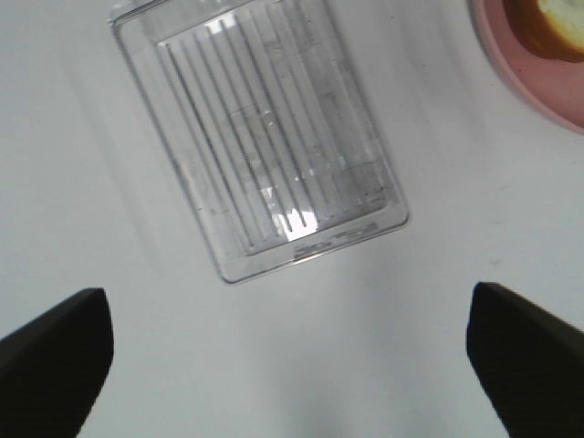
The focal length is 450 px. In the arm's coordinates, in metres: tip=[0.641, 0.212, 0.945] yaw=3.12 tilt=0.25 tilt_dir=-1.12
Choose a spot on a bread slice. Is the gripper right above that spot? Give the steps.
Bread slice: at (548, 26)
Where the gripper would land: (317, 202)
Error right in the image ≈ 0.136 m
Error up in the image ≈ 0.115 m
Image right, in the arm's axes = (cos(yaw), sin(yaw)) = (cos(3.12), sin(3.12)) = (-1.000, 0.022)
Image up, in the arm's axes = (-sin(yaw), cos(yaw)) = (-0.022, -1.000)
Move = error right × image right + error up × image up = 0.136 × (-1.000, 0.022) + 0.115 × (-0.022, -1.000) = (-0.139, -0.112) m
Target = tip + move = (0.641, 0.212) + (-0.139, -0.112) = (0.502, 0.100) m
Length of the move = √((-0.139)² + (-0.112)²) = 0.179 m
Lined up (within 0.02 m)? 0.179 ≥ 0.02, so no
